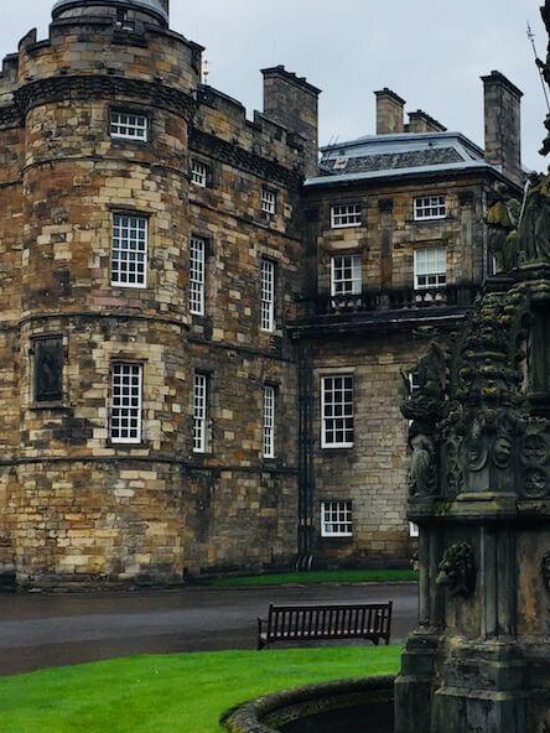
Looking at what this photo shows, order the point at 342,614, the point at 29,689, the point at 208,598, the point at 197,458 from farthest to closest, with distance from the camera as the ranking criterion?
the point at 197,458, the point at 208,598, the point at 342,614, the point at 29,689

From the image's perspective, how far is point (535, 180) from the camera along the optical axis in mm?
11865

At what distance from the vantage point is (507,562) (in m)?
10.7

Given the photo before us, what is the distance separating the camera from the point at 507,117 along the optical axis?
169ft

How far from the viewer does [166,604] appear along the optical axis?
3105 centimetres

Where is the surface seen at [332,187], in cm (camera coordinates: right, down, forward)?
(219, -673, 4934)

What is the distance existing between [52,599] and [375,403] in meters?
16.4

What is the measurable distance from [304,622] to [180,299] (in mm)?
21412

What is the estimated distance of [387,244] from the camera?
48507 millimetres

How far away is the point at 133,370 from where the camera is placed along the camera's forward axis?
39088 mm

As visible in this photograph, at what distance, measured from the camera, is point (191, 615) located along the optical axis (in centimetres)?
2726

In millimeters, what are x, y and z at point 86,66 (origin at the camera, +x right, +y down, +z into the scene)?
(-5414, -8700, 38787)

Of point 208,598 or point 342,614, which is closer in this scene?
point 342,614

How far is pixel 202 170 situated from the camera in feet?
143

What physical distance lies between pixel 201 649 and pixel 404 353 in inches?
1073

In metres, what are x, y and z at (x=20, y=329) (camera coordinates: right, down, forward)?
(-7.58, -1.09, 40.32)

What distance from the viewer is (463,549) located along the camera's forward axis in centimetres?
1117

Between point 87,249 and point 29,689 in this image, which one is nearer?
point 29,689

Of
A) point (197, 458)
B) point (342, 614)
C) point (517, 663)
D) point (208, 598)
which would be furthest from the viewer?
point (197, 458)

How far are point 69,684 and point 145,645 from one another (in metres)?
5.72

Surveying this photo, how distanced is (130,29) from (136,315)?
8.47 m

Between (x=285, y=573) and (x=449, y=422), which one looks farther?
(x=285, y=573)

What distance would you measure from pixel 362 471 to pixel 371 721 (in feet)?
109
